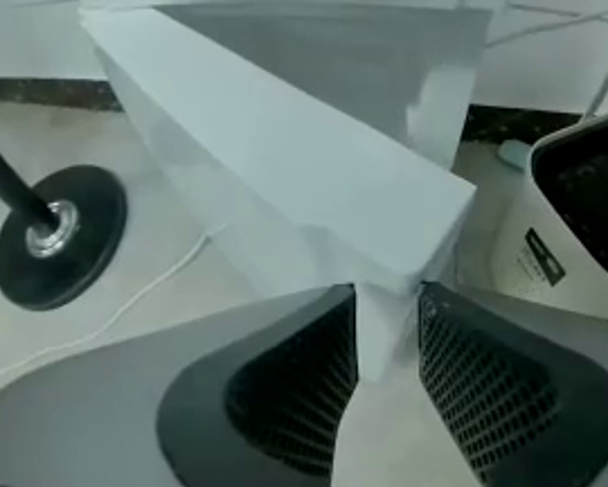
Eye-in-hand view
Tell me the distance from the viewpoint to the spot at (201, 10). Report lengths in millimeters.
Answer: 193 millimeters
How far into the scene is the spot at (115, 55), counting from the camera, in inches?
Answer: 6 inches
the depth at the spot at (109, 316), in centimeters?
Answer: 53 centimeters
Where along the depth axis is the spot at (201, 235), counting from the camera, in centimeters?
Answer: 57 centimeters
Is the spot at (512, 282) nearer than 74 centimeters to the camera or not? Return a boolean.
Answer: True
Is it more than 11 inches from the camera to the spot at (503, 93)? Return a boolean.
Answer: True
